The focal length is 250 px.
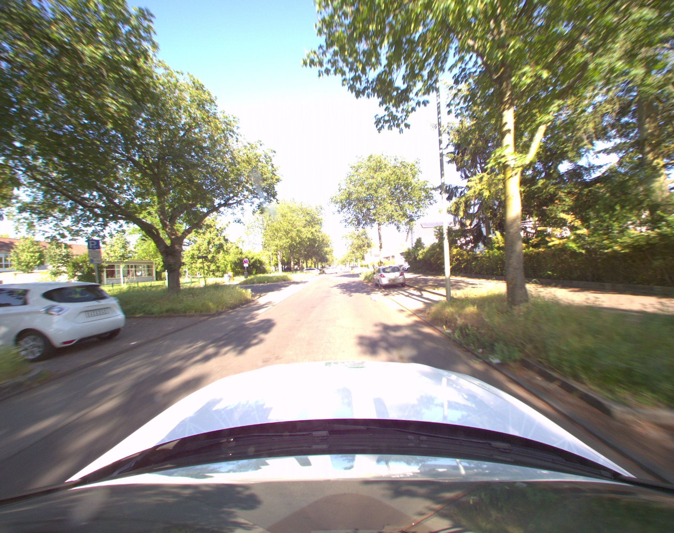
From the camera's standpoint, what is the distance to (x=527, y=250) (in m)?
12.6

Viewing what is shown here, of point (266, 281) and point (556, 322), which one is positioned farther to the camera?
point (266, 281)

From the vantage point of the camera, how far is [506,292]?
17.7 feet

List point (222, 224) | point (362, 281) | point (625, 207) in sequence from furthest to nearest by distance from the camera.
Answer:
point (222, 224) > point (362, 281) > point (625, 207)

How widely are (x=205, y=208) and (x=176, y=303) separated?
4.02 m

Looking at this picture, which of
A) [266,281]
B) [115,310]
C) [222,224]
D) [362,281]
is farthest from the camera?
[222,224]

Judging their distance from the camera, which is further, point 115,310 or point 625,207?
point 625,207

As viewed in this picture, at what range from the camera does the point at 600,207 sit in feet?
31.2

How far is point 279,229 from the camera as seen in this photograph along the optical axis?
2937 centimetres

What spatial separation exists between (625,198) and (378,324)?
10.1m

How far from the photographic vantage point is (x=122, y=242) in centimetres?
3080

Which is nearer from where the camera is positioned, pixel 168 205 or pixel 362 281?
pixel 168 205

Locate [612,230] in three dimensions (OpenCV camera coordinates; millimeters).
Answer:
(9694, -1225, 9034)

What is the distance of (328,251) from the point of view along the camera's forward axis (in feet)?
233

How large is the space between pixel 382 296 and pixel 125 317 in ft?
32.5

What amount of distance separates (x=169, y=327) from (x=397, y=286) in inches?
501

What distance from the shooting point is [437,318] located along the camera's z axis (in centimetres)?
663

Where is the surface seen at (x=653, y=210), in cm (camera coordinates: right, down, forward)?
(1032, -179, 836)

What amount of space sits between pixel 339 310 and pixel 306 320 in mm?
1886

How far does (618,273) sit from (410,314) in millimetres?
7459

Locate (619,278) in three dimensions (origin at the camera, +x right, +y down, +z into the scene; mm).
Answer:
(9405, 436, 8546)

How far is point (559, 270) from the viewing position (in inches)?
432

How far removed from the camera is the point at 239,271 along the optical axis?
1728 inches
